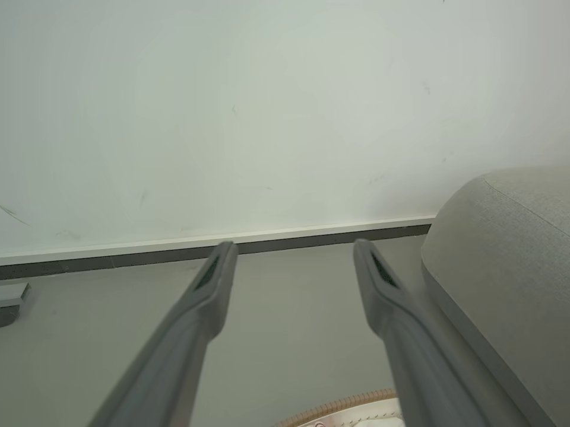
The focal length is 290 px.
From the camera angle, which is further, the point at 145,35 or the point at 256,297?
the point at 256,297

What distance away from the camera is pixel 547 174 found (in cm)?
49.5

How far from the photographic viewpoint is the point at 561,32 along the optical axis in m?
0.637

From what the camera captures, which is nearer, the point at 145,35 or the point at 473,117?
the point at 145,35

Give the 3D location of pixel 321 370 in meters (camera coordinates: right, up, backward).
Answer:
(0.070, -0.296, -0.531)

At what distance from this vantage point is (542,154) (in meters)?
0.844

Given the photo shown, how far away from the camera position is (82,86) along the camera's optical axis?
1.635 feet

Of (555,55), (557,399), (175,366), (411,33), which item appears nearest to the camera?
(175,366)

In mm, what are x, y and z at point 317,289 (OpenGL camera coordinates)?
(82, -185, -700)

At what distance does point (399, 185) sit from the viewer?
0.785 m

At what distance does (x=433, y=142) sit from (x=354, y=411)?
64.5 centimetres

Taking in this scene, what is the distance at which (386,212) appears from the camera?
0.830 metres

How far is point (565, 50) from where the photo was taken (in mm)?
664

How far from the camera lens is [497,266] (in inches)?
18.15

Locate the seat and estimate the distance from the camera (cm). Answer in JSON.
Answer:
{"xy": [556, 273], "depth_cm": 38.3}

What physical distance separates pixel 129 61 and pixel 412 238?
2.714 feet

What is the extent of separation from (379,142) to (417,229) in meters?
0.339

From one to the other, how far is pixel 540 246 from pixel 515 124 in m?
0.513
